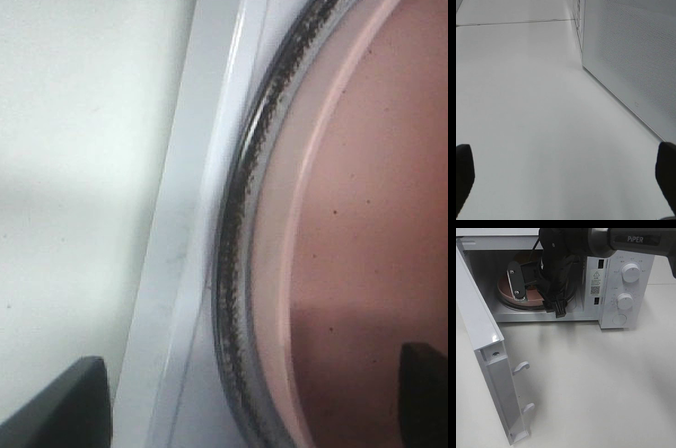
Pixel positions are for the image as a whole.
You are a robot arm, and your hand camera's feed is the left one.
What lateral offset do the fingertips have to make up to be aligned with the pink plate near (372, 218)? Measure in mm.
right: 40

